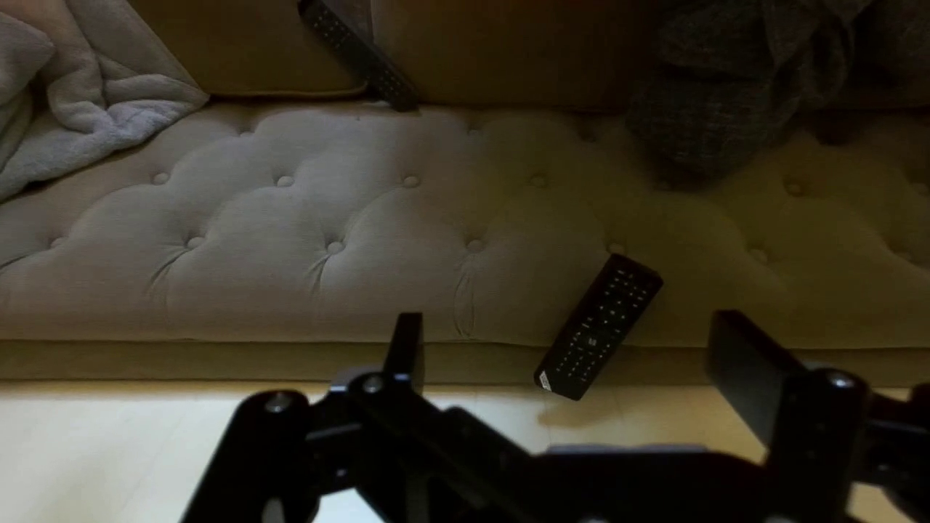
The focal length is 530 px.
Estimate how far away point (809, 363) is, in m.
0.571
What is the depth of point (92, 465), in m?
0.563
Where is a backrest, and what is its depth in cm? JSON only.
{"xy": [281, 54], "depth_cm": 70.8}
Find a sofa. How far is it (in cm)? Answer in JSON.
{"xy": [509, 59], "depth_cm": 70.0}
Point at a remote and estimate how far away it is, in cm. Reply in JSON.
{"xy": [599, 327], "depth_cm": 52.4}
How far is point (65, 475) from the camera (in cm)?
55.6
